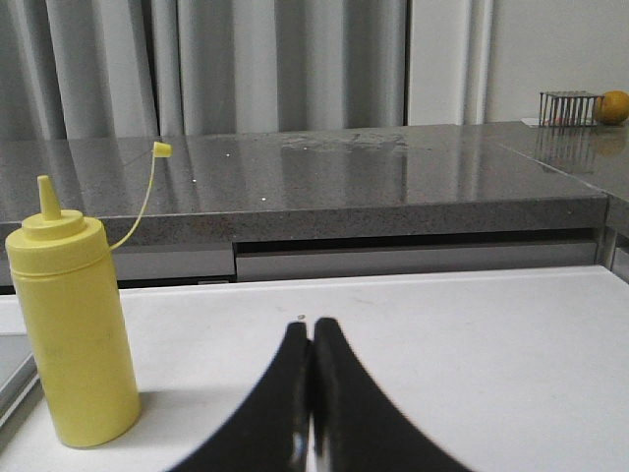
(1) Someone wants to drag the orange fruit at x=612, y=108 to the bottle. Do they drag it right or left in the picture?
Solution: left
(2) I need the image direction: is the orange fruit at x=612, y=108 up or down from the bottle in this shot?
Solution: up
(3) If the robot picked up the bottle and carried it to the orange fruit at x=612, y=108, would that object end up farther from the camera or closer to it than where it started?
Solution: farther
